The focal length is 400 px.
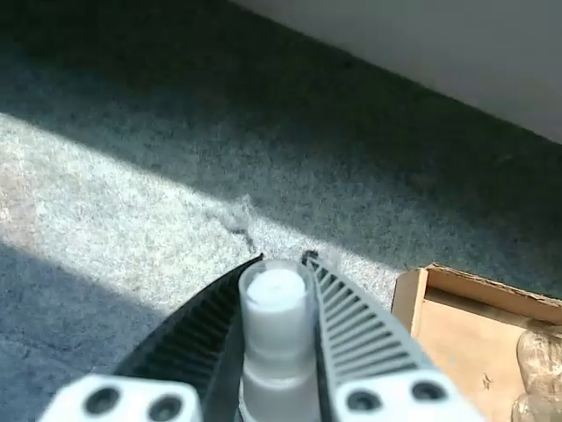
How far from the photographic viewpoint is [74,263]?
0.878 ft

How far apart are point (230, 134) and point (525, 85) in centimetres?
23.2

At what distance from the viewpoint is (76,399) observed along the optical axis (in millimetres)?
73

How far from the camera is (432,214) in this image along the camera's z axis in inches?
12.41

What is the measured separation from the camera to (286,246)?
11.48 inches

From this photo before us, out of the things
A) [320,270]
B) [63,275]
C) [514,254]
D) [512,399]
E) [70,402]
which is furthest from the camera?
[514,254]

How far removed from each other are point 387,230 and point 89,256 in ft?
0.710

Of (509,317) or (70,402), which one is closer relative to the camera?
(70,402)

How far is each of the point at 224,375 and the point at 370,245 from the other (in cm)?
22.3

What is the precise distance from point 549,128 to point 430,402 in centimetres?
35.6

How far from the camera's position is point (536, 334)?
0.301m

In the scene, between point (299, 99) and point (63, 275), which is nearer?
point (63, 275)

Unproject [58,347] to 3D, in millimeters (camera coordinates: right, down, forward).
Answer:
(-142, 88, 255)

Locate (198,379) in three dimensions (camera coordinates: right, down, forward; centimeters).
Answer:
(-1.8, 3.6, 8.6)

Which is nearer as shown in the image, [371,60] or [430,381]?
[430,381]

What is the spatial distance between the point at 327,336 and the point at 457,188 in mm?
266

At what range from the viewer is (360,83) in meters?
0.330

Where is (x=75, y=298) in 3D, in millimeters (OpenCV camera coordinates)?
(-135, 58, 263)

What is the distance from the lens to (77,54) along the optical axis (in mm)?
298

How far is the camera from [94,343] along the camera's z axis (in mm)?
258

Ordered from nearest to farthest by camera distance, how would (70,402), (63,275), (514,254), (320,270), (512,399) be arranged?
(70,402) < (320,270) < (63,275) < (512,399) < (514,254)

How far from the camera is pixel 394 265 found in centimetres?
30.1

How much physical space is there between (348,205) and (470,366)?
0.146 meters
